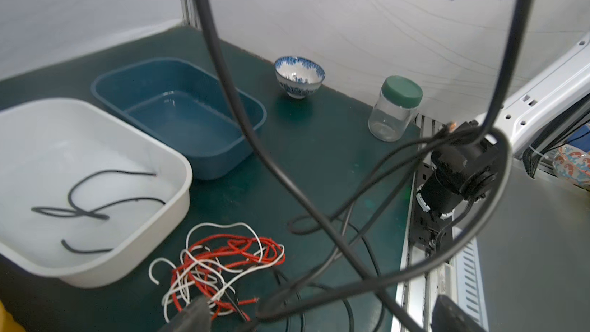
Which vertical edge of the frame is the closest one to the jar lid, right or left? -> right
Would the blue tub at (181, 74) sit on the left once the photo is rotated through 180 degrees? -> no
